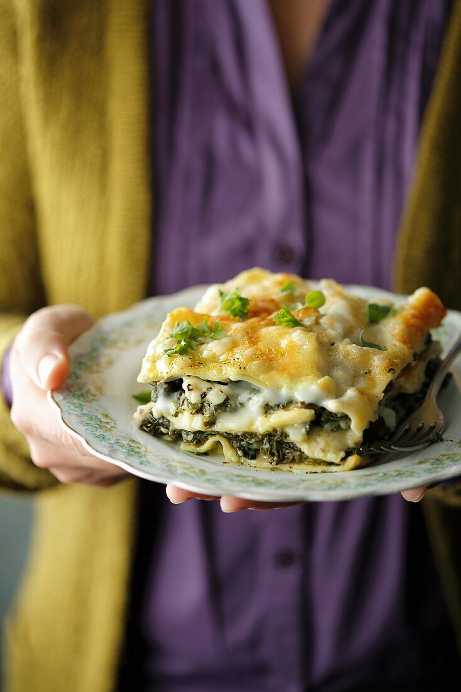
From where this photo was taken, how far away is the chopped parsley garnish at [192, 336]?

Approx. 18.4 inches.

What is the distance between the chopped parsley garnish at [192, 336] and pixel [104, 584], measured point to point?

Approx. 9.6 inches.

Give me the direct distance from the lasagna slice at [288, 372] to pixel [394, 146].

Approx. 10.0 inches.

